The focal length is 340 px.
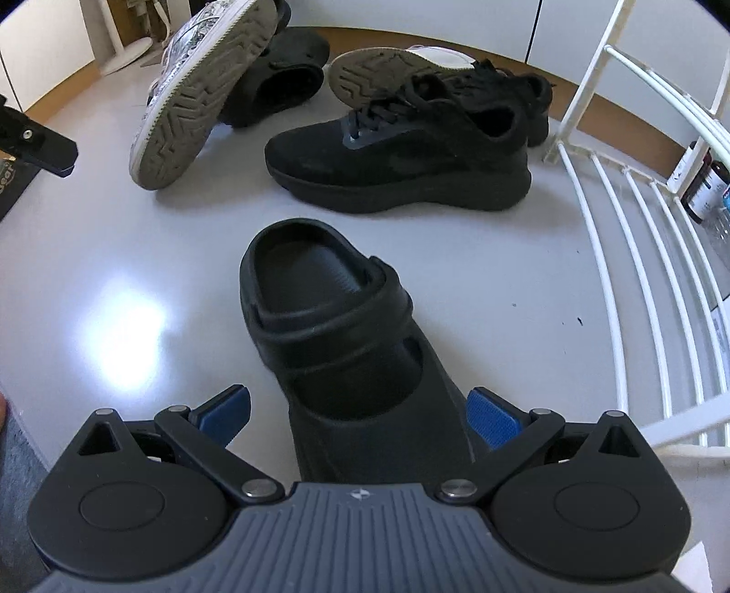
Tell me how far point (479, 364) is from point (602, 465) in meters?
0.206

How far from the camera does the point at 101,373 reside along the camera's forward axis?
0.777 ft

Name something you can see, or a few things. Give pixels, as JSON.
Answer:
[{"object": "black clog", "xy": [329, 319]}]

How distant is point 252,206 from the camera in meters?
0.340

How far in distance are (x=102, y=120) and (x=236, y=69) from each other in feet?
1.710

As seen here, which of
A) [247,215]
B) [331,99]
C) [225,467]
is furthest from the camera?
[331,99]

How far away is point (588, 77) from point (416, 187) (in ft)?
0.976

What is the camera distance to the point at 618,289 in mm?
300

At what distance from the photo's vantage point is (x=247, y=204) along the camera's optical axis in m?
0.342

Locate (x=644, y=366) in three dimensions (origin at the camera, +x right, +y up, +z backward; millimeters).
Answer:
(287, -59, -253)

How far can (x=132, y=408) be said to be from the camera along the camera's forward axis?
0.736 ft

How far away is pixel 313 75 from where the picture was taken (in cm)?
42.3

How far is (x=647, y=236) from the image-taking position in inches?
13.91

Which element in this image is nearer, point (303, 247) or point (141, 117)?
point (303, 247)

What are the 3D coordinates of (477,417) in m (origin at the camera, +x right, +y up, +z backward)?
(0.042, -0.040, -0.115)

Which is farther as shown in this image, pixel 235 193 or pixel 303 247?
pixel 235 193

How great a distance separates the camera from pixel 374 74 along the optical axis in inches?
14.90

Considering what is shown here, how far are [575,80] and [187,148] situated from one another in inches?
25.23
